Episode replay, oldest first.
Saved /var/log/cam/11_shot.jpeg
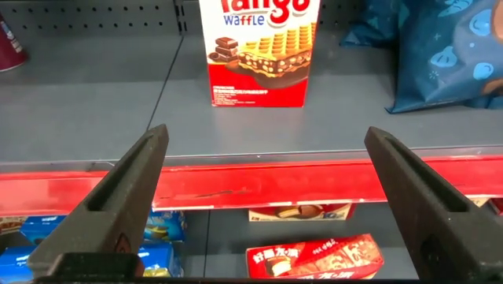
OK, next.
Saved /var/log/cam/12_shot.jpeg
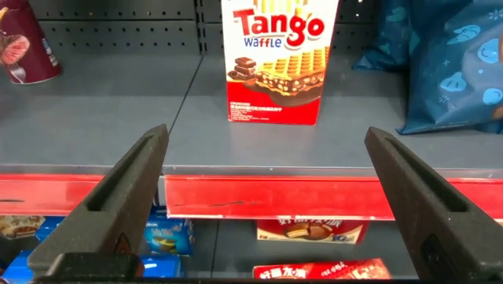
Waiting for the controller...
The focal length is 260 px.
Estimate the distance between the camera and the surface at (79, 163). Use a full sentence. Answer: In camera coordinates, the surface at (79, 163) has a depth of 0.243m.
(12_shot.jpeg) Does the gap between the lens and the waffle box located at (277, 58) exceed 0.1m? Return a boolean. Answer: True
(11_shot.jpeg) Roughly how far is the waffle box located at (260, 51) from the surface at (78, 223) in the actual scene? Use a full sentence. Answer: Measured point to point, the waffle box located at (260, 51) and the surface at (78, 223) are 0.203m apart.
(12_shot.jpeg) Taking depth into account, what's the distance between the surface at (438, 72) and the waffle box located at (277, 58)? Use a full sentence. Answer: The distance separating the surface at (438, 72) and the waffle box located at (277, 58) is roughly 0.167m.
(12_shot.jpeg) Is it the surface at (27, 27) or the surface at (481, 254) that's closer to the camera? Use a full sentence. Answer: Comparing the surface at (27, 27) and the surface at (481, 254), the smaller distance from the camera belongs to the surface at (481, 254).
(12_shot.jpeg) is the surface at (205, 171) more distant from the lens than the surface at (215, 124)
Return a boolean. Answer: False
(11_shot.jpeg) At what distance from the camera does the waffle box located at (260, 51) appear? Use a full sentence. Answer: Relative to the camera, the waffle box located at (260, 51) sits at a depth of 0.233m.
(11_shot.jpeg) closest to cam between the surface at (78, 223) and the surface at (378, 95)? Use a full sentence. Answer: Out of the surface at (78, 223) and the surface at (378, 95), closest to the camera is the surface at (78, 223).
